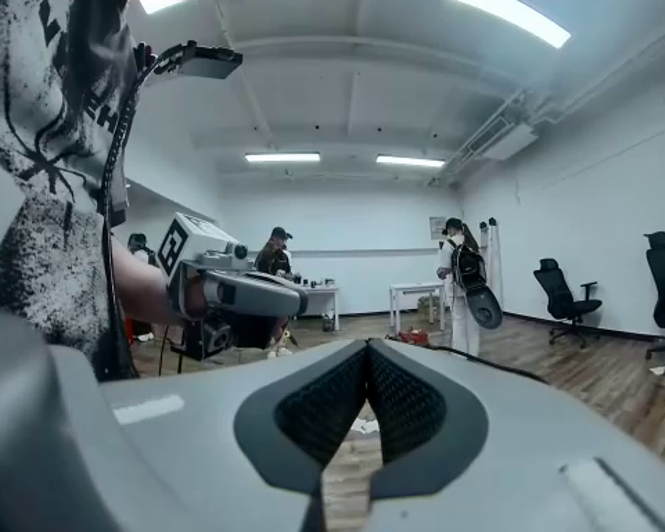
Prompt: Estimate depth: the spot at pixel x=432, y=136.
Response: 10.0 feet or so.

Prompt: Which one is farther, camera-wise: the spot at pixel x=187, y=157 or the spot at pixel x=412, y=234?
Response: The spot at pixel x=412, y=234 is farther.

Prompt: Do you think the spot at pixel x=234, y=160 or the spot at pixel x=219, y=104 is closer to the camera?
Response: The spot at pixel x=219, y=104, I think.

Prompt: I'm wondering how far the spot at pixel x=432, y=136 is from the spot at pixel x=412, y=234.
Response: 6.9 feet

